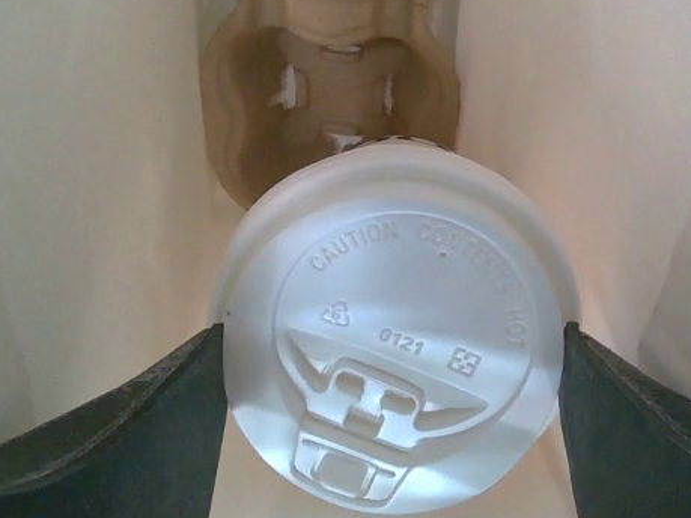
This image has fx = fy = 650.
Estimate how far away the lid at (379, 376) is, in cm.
15.3
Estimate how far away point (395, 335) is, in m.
0.145
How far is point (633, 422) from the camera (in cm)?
9.8
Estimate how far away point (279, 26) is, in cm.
23.5
